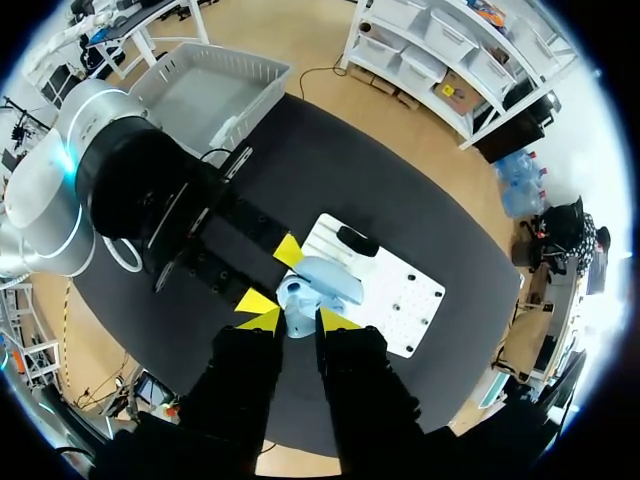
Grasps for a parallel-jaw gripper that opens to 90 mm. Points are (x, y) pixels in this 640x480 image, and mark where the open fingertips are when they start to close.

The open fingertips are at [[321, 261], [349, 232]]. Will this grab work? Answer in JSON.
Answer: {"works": false, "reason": "blocked"}

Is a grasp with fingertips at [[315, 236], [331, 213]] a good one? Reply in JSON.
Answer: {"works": false, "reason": "misses"}

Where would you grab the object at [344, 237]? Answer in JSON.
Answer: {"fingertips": [[346, 255], [360, 230]]}

